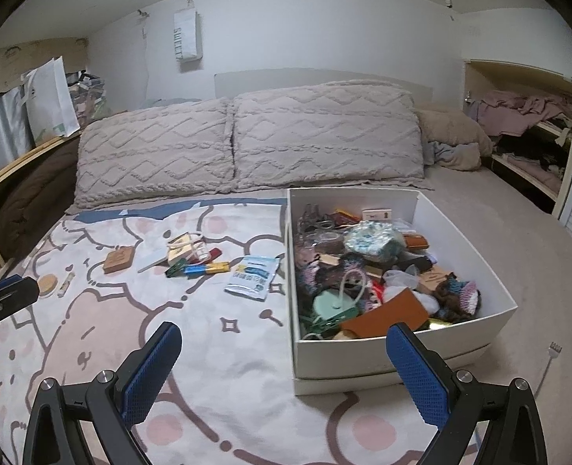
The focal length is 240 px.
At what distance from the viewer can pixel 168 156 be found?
0.72 meters

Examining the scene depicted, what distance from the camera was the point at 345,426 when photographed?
18.8 centimetres

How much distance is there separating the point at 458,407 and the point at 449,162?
1128 millimetres

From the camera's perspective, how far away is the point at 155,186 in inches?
27.89

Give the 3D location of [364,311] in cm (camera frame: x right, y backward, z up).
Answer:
(9.1, -26.0, -9.0)

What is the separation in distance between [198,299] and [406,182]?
0.73 m

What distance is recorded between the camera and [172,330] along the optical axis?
9.6 centimetres

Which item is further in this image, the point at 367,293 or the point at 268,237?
the point at 268,237

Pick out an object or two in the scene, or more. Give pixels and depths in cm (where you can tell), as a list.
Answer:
- white box [458, 259]: 30.1 cm
- open closet [527, 137]
- fork [547, 367]

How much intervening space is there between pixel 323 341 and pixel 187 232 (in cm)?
39.5

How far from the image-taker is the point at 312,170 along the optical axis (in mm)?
736

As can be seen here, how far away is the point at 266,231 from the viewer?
0.50 meters

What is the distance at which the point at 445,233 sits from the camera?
34.0cm

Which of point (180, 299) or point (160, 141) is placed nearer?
point (180, 299)

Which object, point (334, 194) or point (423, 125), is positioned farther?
point (423, 125)

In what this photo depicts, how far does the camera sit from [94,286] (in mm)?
378

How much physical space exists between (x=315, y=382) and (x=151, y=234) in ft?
1.66

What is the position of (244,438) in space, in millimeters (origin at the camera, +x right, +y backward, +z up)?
(-44, -180, -209)
